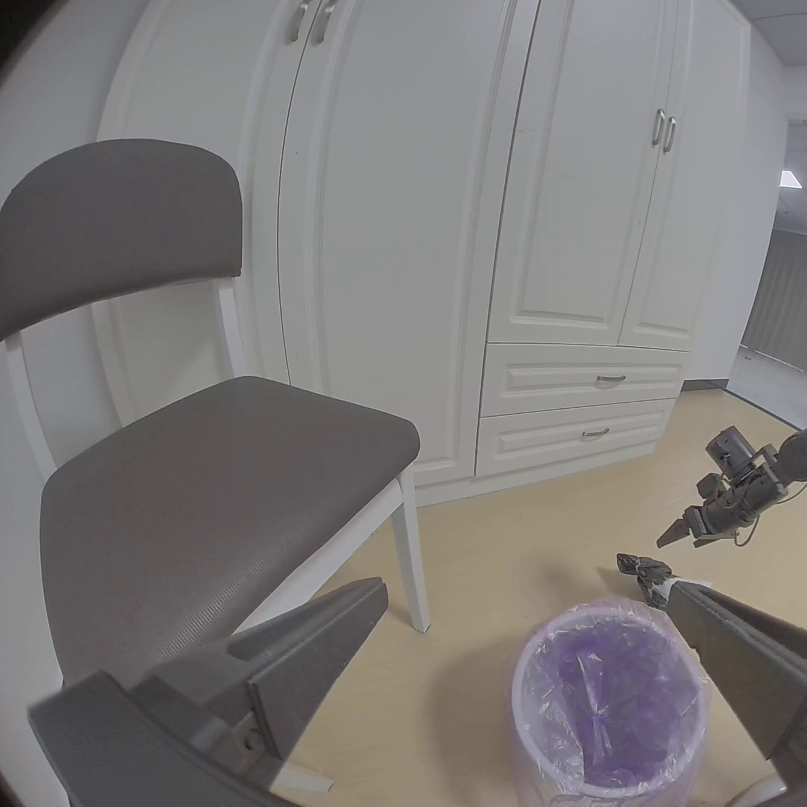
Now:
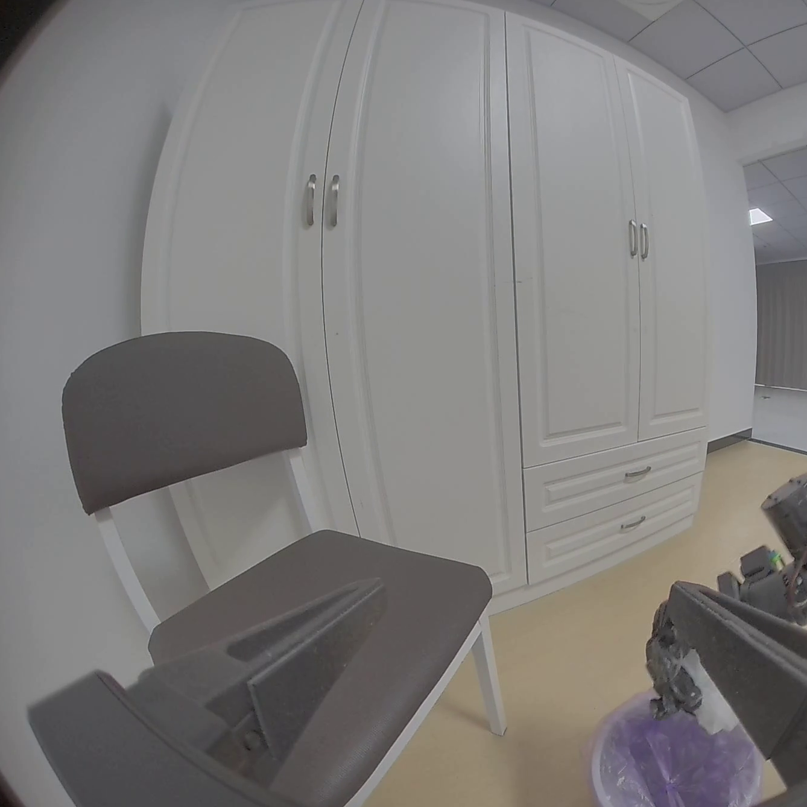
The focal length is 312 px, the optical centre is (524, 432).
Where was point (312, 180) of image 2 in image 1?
[307, 0]
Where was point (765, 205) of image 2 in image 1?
[799, 171]
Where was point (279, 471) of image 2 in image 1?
[208, 306]
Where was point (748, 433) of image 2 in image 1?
[723, 383]
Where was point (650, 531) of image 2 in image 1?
[611, 446]
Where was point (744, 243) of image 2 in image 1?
[769, 196]
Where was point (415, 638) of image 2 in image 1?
[306, 486]
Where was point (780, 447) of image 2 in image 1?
[752, 404]
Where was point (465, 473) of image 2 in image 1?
[419, 335]
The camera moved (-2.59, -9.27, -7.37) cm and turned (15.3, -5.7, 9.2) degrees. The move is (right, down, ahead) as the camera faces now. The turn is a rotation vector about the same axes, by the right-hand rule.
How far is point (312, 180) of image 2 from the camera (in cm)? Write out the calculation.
Same point in image 1: (307, 0)
Lens distortion: too large to triangulate
Depth by eye: about 42.4 cm
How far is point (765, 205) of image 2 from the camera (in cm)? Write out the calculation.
Same point in image 1: (799, 171)
Lens distortion: too large to triangulate
Depth by eye: about 307.5 cm
